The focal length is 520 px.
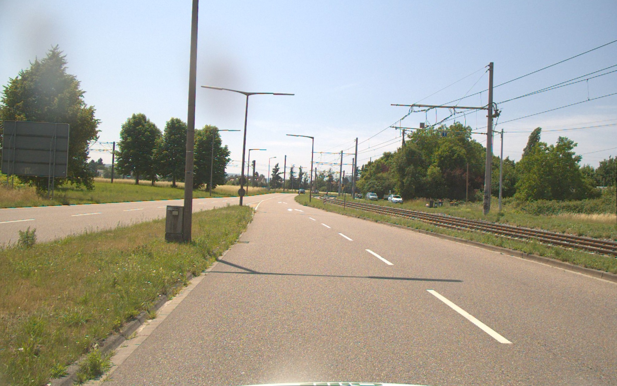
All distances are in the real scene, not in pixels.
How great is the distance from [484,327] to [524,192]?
193ft

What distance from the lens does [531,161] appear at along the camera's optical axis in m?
61.4

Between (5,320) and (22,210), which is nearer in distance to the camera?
(5,320)

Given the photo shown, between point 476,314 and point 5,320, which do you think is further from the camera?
point 476,314

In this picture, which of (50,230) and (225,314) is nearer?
(225,314)

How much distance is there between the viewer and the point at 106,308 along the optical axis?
5.71 meters

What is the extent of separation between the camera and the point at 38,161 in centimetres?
3152

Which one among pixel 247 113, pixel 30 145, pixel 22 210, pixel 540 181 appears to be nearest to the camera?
pixel 22 210

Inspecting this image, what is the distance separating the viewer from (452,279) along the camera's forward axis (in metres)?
9.41

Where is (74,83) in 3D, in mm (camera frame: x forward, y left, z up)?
(36832, 16970, 7193)

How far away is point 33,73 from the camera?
35.9m

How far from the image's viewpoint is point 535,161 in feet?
209

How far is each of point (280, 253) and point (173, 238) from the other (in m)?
2.80

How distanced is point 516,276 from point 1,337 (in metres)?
8.58

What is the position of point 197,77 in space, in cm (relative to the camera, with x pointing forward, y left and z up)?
(1338, 300, 277)

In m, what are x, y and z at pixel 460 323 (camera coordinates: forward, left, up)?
(6.13, -1.74, -1.50)

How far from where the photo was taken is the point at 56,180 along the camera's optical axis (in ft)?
118

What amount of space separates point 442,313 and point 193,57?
9501 millimetres

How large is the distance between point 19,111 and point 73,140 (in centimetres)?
374

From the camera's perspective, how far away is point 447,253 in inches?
541

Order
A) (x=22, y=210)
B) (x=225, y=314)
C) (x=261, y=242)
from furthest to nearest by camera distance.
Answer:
(x=22, y=210) > (x=261, y=242) > (x=225, y=314)

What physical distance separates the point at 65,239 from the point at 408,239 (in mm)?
10765

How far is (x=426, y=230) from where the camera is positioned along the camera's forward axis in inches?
844
